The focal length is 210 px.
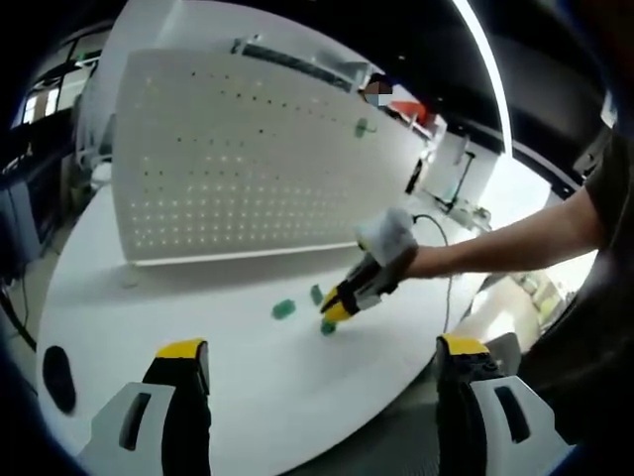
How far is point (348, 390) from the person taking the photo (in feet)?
0.817

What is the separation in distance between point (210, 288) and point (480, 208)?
4.212 metres

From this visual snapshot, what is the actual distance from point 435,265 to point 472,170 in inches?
211.72

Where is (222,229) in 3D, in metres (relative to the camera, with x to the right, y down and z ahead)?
(-0.183, -0.024, 0.365)

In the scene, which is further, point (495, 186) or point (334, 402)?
point (495, 186)

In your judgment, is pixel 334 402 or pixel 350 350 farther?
pixel 350 350

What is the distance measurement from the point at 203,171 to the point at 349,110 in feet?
0.949

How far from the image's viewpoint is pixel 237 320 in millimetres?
296

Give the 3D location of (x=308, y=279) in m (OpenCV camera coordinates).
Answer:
(-0.024, 0.077, 0.437)

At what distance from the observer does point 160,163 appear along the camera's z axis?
9.13 inches

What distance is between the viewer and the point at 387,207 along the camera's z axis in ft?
2.014

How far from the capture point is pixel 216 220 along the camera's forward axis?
0.347 metres

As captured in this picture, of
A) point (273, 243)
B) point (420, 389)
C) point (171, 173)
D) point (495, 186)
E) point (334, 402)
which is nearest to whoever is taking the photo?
point (334, 402)

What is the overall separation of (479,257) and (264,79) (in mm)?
411

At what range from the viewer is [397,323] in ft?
1.304

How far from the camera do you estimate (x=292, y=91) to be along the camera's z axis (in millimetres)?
278

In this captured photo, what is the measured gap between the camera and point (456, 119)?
348.5 centimetres
